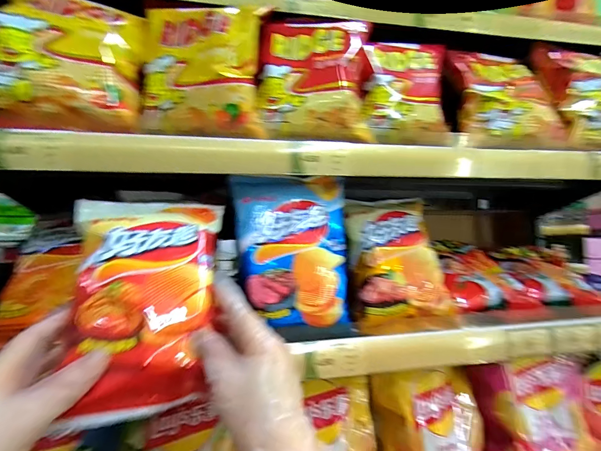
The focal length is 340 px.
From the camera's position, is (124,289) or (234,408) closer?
(234,408)

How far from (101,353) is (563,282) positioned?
1.998ft

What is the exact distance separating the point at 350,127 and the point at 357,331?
240 millimetres

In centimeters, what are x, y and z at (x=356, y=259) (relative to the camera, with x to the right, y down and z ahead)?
(7.3, 4.5, 43.8)

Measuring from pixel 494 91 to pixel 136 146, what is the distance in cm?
44.9

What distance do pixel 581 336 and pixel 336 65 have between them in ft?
1.487

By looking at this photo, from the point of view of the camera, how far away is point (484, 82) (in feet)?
1.527

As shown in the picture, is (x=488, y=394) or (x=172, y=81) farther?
(x=488, y=394)

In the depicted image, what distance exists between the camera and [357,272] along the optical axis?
43.1 cm

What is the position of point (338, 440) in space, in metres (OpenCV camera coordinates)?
(0.044, 0.250, 0.391)

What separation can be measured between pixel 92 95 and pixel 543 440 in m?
0.642

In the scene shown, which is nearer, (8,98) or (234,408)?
(234,408)

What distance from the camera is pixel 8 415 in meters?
0.204

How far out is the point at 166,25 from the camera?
392mm

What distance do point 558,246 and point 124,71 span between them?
1.880 m

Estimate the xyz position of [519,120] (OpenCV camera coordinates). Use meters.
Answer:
(0.283, -0.136, 0.436)

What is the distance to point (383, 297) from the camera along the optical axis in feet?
1.328

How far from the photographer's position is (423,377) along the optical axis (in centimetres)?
42.2

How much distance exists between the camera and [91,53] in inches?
13.77

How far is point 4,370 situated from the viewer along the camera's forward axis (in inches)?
8.83

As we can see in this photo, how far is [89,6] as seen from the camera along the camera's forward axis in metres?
0.373

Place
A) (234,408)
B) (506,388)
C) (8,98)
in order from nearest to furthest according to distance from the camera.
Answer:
(234,408) < (8,98) < (506,388)

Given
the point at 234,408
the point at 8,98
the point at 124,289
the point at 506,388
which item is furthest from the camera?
the point at 506,388
